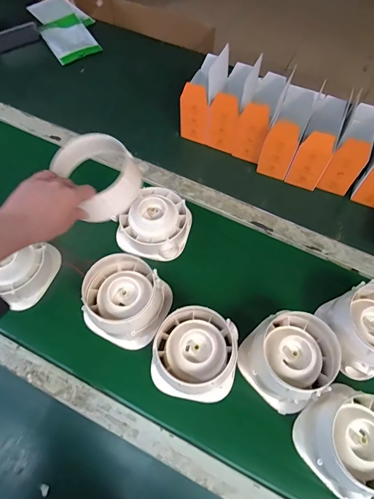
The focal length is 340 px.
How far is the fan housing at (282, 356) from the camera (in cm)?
55.2
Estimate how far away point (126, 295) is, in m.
0.53
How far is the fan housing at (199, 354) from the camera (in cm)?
54.5
